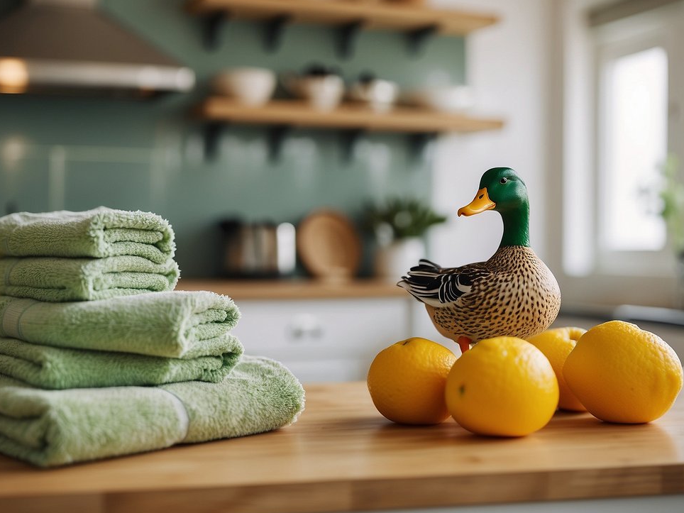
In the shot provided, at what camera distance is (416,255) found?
3.62 meters

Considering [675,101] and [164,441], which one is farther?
[675,101]

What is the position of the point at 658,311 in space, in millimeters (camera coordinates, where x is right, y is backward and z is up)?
(1145, -3111, -198)

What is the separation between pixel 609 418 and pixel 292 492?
38 centimetres

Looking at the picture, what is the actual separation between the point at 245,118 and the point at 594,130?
172 cm

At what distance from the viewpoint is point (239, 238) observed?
10.9ft

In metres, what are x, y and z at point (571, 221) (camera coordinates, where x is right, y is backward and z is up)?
(1.06, -3.93, 0.16)

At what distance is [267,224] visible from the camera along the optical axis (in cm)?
342

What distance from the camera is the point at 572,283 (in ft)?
12.9

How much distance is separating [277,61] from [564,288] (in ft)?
5.56

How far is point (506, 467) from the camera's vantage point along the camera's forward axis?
688mm

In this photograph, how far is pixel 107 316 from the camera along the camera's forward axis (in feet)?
2.39

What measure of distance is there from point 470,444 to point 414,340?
131 mm

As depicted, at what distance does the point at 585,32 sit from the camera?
13.0ft

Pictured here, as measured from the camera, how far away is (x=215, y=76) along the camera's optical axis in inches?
133

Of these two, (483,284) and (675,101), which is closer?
(483,284)

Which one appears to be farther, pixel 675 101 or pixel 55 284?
pixel 675 101

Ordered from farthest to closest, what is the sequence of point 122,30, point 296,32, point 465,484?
point 296,32 → point 122,30 → point 465,484

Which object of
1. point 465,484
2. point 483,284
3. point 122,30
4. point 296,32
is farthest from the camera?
point 296,32

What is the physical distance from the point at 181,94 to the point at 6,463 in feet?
9.52

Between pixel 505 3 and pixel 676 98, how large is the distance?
0.92 meters

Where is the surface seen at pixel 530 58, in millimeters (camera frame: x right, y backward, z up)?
(882, -3988, 928)

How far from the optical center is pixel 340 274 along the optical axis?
3.56m
